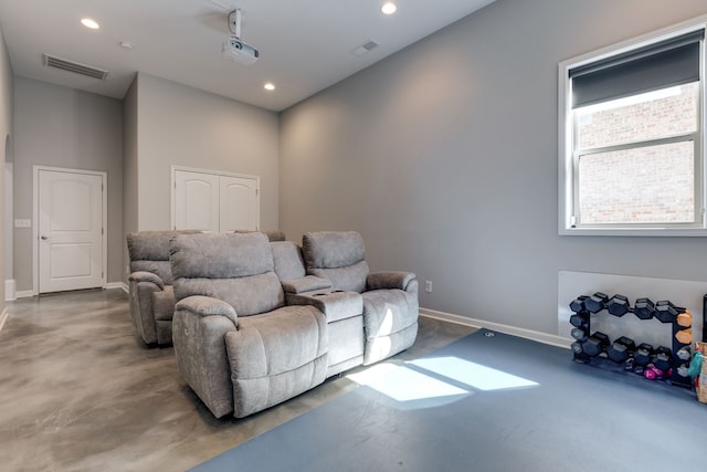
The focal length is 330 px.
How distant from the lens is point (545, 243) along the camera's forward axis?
2.96 metres

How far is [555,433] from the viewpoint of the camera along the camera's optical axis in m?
1.67

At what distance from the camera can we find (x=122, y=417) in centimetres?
182

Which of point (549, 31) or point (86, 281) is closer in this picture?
point (549, 31)

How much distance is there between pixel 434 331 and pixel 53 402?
9.75ft

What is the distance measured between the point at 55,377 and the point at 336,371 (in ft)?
6.50

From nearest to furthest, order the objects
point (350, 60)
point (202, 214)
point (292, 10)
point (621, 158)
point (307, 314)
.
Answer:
1. point (307, 314)
2. point (621, 158)
3. point (292, 10)
4. point (350, 60)
5. point (202, 214)

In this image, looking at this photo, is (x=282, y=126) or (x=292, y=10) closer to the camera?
(x=292, y=10)

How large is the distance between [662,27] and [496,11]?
4.56 ft

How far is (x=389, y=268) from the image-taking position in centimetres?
430

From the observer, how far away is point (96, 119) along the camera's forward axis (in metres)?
5.55

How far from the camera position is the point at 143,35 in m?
3.82

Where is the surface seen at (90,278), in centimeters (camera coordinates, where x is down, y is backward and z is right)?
(71, -556, -448)

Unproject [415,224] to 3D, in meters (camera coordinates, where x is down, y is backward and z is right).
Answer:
(-0.13, -3.98, 0.76)

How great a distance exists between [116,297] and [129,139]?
2.48 m

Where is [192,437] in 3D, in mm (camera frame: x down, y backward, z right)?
(1012, -1646, -809)

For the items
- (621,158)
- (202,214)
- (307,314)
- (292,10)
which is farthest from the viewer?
(202,214)

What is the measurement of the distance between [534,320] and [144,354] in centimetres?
345

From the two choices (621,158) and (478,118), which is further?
(478,118)

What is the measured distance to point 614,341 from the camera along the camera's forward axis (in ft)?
8.30

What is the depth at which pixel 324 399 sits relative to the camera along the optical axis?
202 cm

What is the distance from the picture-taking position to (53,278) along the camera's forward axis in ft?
17.2

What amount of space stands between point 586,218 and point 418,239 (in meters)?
1.68
